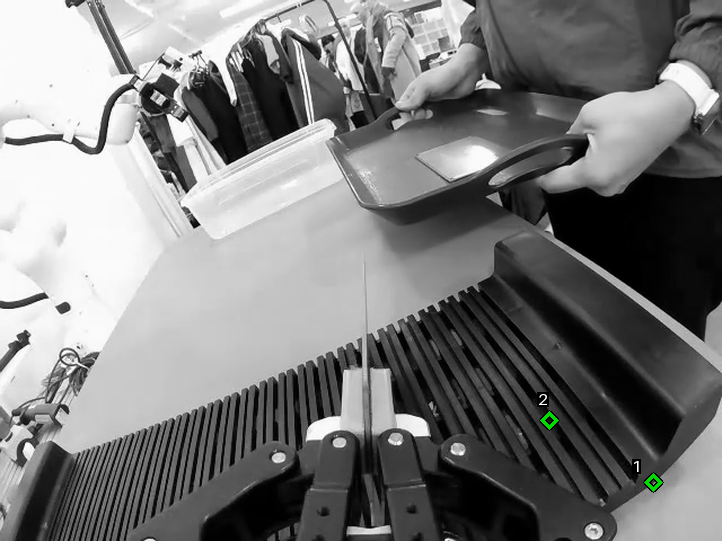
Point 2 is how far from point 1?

~6 cm

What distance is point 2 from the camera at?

Its depth is about 17 cm.

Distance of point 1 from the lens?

Somewhere near 13 cm.

